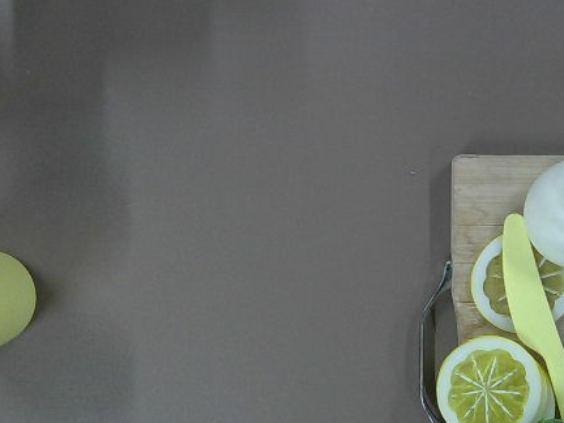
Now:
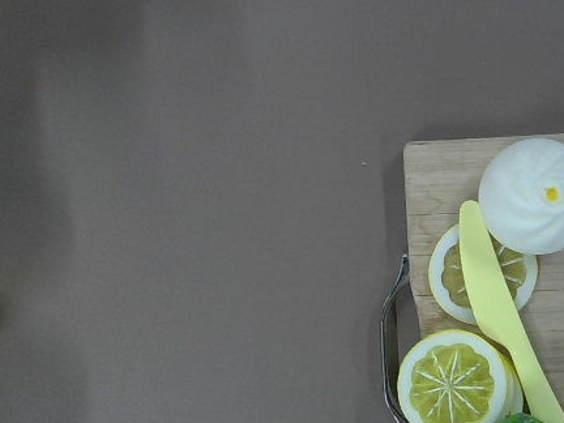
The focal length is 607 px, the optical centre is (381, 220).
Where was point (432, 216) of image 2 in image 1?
[477, 226]
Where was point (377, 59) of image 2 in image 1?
[431, 74]
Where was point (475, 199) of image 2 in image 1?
[520, 212]
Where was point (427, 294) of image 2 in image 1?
[468, 300]
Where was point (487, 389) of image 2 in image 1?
[522, 395]
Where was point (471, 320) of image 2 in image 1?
[510, 328]
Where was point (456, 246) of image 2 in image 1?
[499, 256]
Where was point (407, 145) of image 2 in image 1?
[457, 158]
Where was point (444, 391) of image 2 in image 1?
[481, 393]
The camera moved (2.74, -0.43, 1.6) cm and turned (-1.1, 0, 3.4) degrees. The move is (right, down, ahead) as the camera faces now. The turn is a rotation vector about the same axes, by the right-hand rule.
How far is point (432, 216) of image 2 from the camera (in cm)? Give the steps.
In image 1: (477, 226)
Lens distortion: small
With the camera's turn undone = (477, 226) rotated by (1.1, 0, -3.4) degrees = (477, 209)
Parallax in x = 477 - 432 = 45 px
Pixels from centre = 477 - 381 = 96 px
Depth = (focal length · move right - pixels from centre · move ahead) / parallax = (607 · 2.74 - 96 · 1.6) / 45 = (1663.18 - 153.6) / 45 = 1509.58 / 45 = 33.5 cm
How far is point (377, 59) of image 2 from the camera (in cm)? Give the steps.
In image 1: (431, 74)
Lens distortion: small
With the camera's turn undone = (431, 74) rotated by (1.1, 0, -3.4) degrees = (422, 59)
Parallax in x = 422 - 377 = 45 px
Pixels from centre = 422 - 381 = 41 px
Depth = (focal length · move right - pixels from centre · move ahead) / parallax = (607 · 2.74 - 41 · 1.6) / 45 = (1663.18 - 65.6) / 45 = 1597.58 / 45 = 35.5 cm
